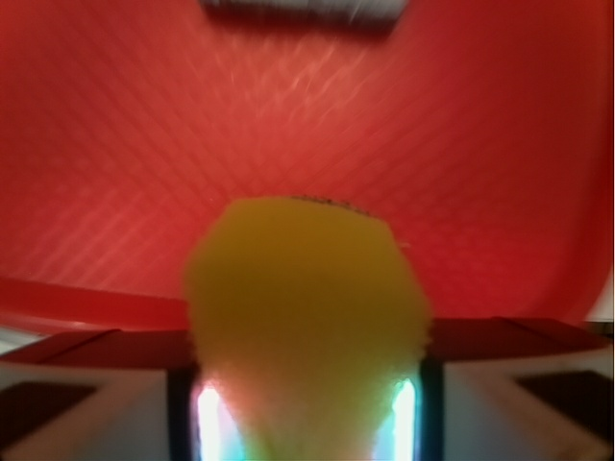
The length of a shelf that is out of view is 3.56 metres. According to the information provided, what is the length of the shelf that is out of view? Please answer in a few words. 3.56 metres
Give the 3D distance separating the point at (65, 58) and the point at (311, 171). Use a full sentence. The distance of the point at (65, 58) from the point at (311, 171) is about 4.4 in.
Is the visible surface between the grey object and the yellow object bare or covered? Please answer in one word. Bare
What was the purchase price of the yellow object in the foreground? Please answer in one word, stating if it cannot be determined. Indeterminable
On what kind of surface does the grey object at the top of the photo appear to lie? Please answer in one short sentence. It appears to lie on a red surface with a fine diagonal texture.
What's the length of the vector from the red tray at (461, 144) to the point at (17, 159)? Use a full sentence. The vector from the red tray at (461, 144) to the point at (17, 159) has a length of 7.6 in.
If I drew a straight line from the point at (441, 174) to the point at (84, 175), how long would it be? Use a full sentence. The segment joining the point at (441, 174) and the point at (84, 175) has a length of 6.0 in.
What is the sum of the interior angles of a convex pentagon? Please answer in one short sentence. The interior angles of a convex pentagon sum to 540 degrees.
